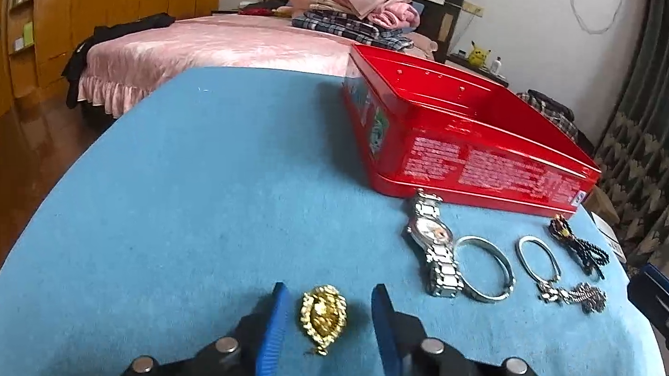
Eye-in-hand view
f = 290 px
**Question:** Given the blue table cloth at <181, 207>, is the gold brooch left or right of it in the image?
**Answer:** Right.

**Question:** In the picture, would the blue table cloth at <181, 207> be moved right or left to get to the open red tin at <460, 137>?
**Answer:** Right.

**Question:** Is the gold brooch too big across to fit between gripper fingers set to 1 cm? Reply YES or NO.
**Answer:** YES.

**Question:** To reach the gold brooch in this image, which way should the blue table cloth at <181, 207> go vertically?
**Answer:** Down.

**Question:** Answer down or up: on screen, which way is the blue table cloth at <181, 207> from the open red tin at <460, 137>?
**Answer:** Down.

